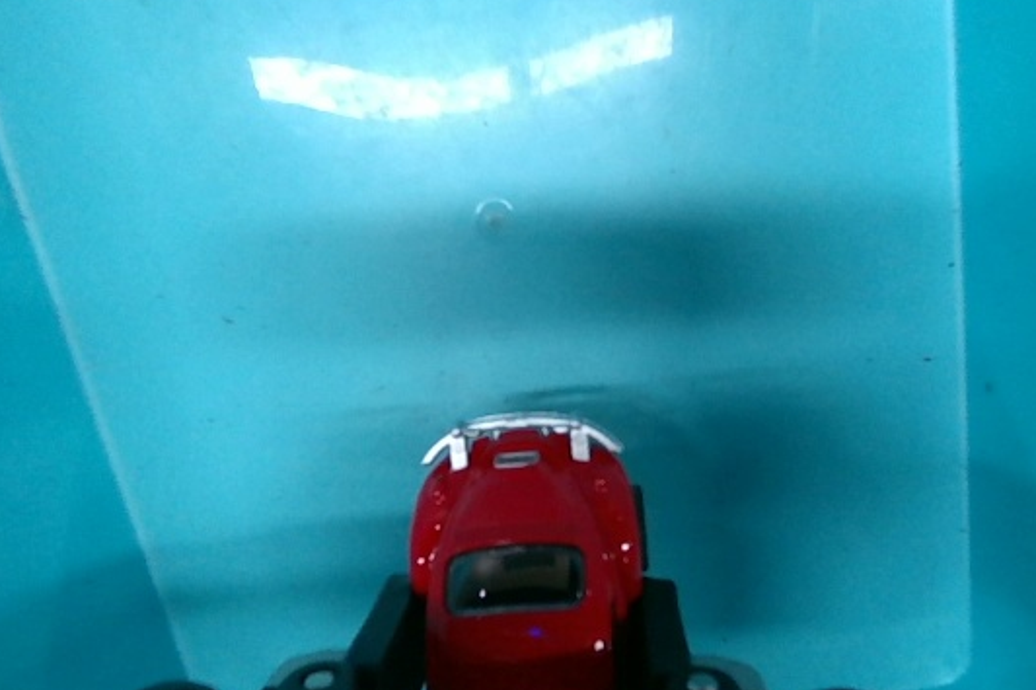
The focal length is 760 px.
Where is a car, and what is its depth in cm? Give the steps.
Pixel: (526, 570)
Edges: (425, 613), (628, 613)
Apparent size = 628 − 425 = 203 px
True size ≈ 3.6 cm
Distance from the camera = focal length × true size ÷ apparent size = 760 × 3.6 ÷ 203 = 13.5 cm
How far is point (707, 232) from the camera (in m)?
0.185
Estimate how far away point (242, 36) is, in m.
0.172
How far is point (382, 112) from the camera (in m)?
0.177
